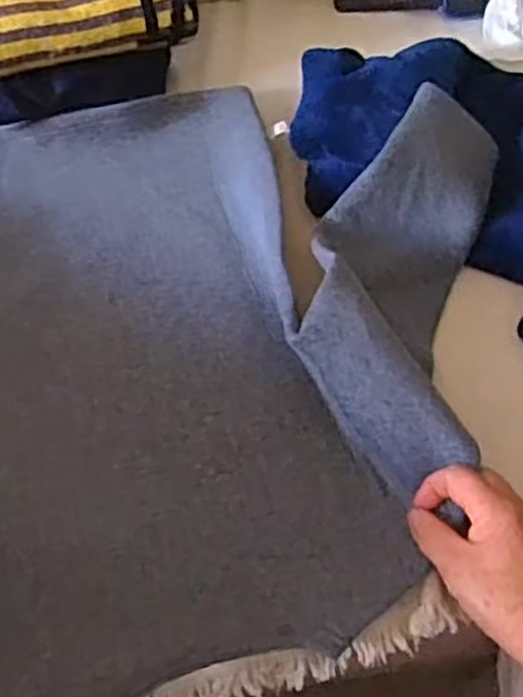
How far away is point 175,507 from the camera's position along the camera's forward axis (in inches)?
21.32

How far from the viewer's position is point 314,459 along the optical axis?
561 mm

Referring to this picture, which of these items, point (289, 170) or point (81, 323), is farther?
point (289, 170)

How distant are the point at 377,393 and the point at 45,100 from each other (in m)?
0.38

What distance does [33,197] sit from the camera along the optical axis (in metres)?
0.67

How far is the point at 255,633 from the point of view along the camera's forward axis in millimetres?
504

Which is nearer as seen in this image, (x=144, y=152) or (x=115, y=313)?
(x=115, y=313)

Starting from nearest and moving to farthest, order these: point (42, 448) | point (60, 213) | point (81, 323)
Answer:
point (42, 448) → point (81, 323) → point (60, 213)

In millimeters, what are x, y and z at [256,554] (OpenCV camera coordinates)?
(-3, 131, 535)

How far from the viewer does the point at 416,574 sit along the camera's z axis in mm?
521

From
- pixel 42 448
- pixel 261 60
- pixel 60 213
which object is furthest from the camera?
pixel 261 60

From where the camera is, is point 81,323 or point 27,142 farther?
point 27,142

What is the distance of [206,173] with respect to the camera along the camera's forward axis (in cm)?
70.2

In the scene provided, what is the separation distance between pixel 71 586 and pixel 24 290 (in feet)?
0.74

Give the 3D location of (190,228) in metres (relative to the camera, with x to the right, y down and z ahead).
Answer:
(-0.057, -0.099, 0.670)

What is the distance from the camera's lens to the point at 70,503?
0.52 m

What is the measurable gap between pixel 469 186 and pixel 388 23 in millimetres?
283

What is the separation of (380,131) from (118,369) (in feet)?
0.92

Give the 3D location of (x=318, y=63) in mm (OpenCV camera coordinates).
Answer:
(50, -250, 706)

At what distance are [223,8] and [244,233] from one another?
30.1 cm

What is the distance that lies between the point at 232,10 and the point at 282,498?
52.4 centimetres

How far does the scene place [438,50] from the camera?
731 mm

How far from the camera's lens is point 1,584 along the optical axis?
47.2 cm
